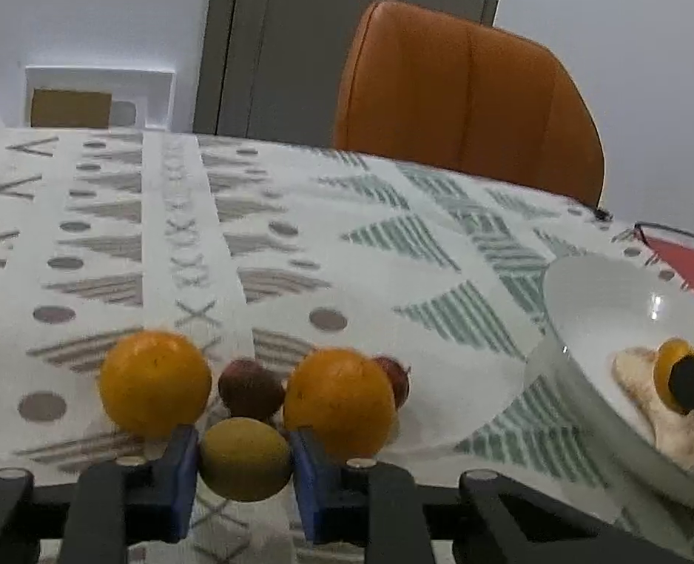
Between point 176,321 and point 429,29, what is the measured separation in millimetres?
671

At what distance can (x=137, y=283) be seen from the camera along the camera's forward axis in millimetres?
254

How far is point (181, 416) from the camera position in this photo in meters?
0.181

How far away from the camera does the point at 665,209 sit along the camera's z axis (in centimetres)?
104.0

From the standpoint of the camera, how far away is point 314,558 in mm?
163

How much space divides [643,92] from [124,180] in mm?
1175

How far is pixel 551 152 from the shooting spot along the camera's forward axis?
0.835 m

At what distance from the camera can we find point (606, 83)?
1202 mm

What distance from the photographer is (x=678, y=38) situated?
956mm

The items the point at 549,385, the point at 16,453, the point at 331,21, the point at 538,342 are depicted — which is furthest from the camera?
the point at 331,21

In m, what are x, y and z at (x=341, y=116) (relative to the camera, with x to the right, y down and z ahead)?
(-0.003, -0.203, 0.659)

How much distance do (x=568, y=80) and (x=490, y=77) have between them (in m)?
0.152

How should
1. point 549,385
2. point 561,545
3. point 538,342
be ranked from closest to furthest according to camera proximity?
point 561,545, point 549,385, point 538,342

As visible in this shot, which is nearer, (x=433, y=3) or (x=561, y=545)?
(x=561, y=545)

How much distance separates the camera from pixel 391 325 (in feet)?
0.912

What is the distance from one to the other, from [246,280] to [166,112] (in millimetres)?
1466

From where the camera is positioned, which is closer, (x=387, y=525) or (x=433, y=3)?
(x=387, y=525)

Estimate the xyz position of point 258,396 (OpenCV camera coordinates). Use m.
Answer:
(-0.032, 0.042, 0.197)

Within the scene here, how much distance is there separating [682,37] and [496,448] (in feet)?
3.792

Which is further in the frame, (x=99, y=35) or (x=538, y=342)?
(x=99, y=35)

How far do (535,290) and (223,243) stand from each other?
0.682 ft

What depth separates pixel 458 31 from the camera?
30.85 inches

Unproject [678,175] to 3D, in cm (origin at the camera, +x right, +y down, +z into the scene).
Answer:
(71.2, -22.6, 99.8)
